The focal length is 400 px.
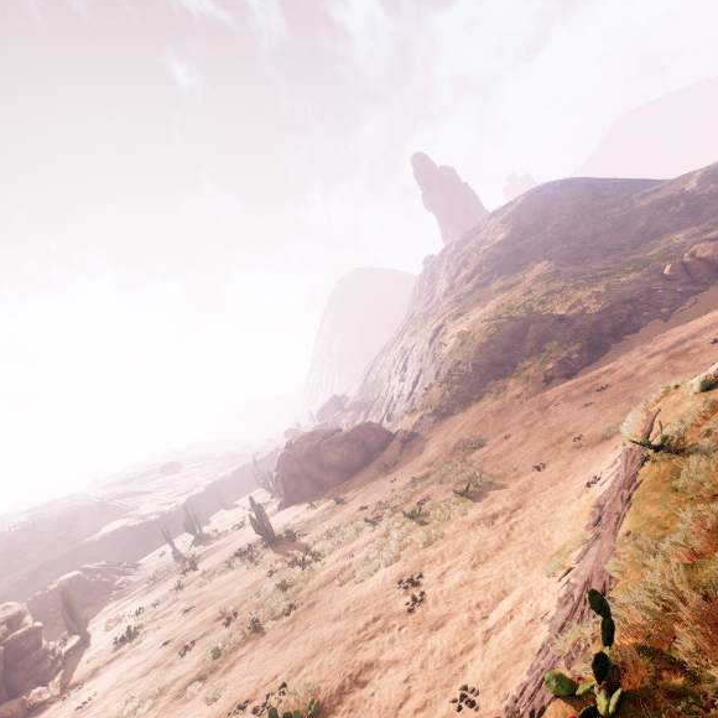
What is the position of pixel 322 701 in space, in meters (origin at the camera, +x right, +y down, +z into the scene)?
(-0.77, 7.12, 8.33)

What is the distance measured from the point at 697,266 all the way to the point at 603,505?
97.7 ft

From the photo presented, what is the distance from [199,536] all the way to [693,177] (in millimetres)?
70637

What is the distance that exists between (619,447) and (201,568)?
86.5 feet

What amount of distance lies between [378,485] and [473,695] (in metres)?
17.9

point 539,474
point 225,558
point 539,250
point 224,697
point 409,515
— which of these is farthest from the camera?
point 539,250

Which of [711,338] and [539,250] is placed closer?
[711,338]

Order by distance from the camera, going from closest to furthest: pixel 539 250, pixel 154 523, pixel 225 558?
pixel 225 558, pixel 539 250, pixel 154 523

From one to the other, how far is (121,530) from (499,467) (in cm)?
6432

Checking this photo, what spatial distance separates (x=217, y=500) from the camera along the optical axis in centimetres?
6184

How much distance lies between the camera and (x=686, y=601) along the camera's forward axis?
3013 millimetres

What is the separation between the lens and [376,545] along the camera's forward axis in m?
14.9

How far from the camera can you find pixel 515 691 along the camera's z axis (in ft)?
19.3

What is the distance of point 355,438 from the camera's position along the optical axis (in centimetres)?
3255

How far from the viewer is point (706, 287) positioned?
1098 inches

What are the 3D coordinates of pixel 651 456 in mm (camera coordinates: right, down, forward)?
(4335, 1443, 6080)

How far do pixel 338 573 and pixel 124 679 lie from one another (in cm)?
931

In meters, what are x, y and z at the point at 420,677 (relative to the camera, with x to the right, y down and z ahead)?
(1.15, 6.04, 7.65)

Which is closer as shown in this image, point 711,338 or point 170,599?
point 711,338

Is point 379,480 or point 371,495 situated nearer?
point 371,495

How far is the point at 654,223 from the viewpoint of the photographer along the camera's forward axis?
4601cm

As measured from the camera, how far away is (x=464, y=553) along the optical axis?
446 inches

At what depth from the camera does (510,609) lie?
7.98m
